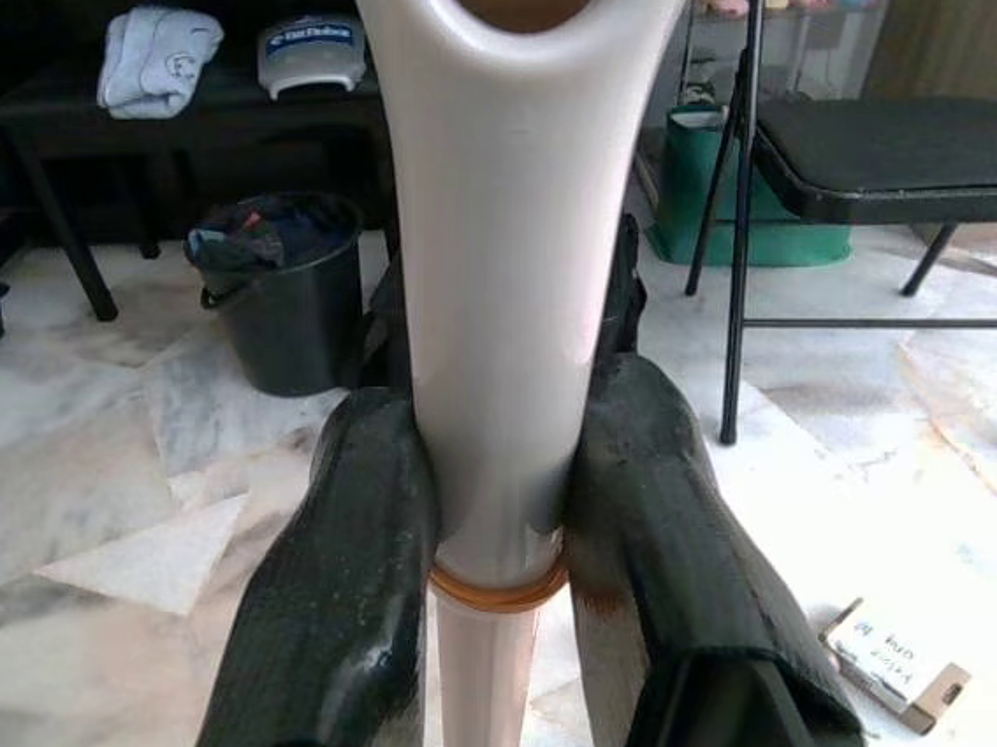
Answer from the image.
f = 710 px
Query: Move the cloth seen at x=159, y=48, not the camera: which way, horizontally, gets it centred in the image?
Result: right
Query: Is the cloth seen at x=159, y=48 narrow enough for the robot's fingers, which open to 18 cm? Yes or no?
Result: yes
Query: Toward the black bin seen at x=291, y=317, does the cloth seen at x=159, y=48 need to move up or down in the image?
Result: down
